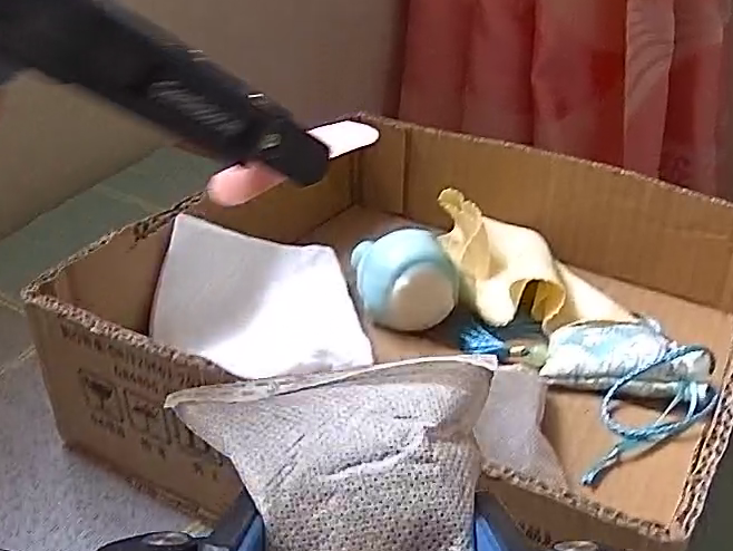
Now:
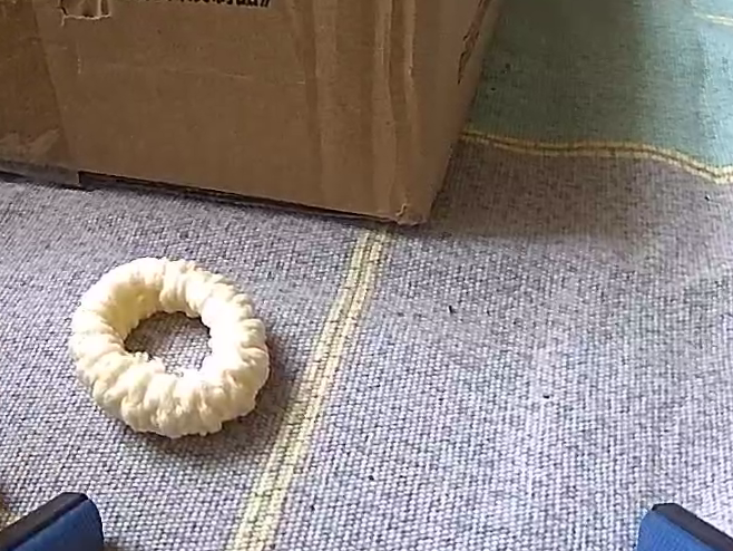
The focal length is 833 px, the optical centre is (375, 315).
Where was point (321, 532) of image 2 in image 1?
out of view
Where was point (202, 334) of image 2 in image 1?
out of view
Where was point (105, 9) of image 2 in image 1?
hidden
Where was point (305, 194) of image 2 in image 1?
out of view
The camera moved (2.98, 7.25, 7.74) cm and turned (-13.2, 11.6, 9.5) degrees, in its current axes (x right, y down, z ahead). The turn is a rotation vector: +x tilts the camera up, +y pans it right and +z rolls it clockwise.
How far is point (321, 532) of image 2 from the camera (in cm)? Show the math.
In image 1: out of view, so can't triangulate
Depth ≈ 15.5 cm
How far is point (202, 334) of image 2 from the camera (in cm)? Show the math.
In image 1: out of view, so can't triangulate
Depth ≈ 18.8 cm
